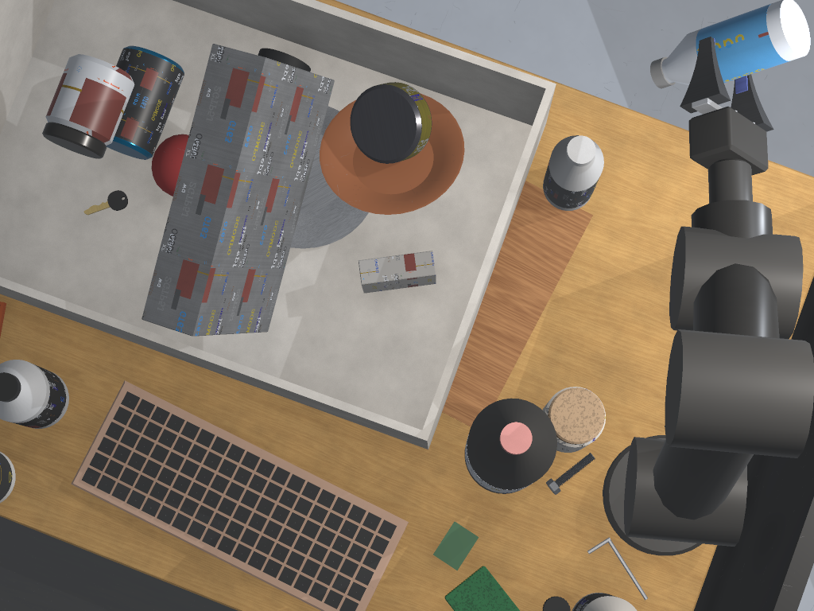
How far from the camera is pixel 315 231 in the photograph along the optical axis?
189.3 centimetres

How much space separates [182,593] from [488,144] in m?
0.930

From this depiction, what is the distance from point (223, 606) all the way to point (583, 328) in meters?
0.896

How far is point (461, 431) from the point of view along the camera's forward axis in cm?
187.5

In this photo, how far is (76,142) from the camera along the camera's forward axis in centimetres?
176.5

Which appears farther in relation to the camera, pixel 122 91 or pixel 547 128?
pixel 547 128

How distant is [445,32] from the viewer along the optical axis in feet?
8.943

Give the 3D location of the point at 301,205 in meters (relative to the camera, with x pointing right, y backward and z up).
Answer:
(-0.120, -1.889, 0.113)

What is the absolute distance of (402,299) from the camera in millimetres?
1894

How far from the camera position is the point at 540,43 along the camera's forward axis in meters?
2.720

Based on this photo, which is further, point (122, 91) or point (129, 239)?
point (129, 239)

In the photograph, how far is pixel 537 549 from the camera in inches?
73.02

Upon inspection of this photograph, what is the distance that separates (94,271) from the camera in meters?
1.905

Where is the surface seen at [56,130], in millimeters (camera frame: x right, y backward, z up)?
(-372, -1767, 186)

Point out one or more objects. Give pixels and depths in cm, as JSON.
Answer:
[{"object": "bottle", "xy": [741, 44], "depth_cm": 163.2}, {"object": "box", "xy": [397, 271], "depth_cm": 183.0}]

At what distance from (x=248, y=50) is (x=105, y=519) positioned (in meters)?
0.564

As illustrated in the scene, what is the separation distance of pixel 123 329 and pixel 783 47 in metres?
0.724
